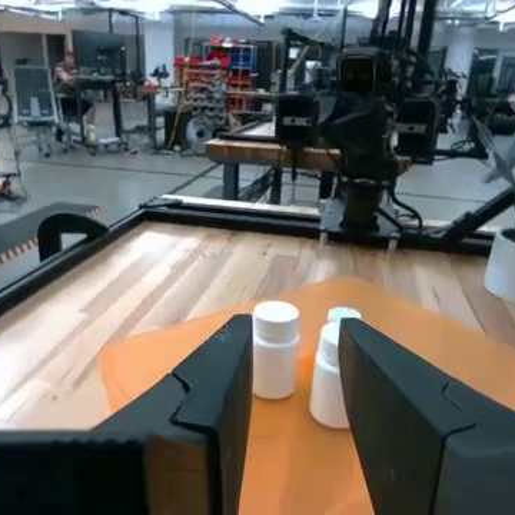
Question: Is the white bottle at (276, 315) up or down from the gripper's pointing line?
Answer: down

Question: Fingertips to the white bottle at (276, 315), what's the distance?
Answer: ~10.2 inches

